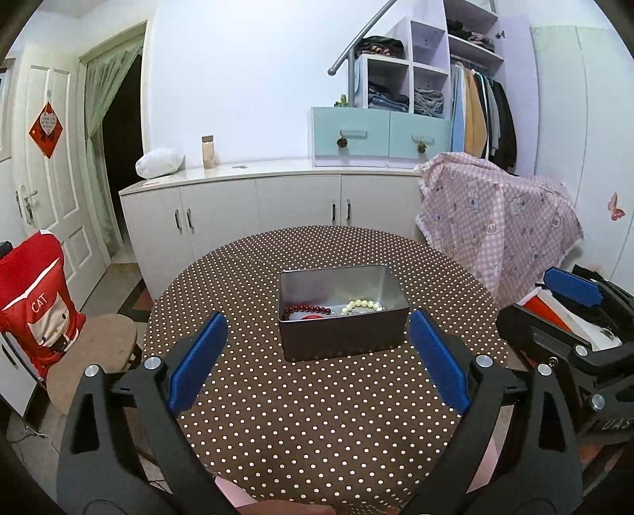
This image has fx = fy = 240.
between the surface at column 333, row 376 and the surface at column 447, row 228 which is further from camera the surface at column 447, row 228
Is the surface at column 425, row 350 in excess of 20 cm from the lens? no
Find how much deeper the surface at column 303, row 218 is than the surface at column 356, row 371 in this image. approx. 86.9 cm
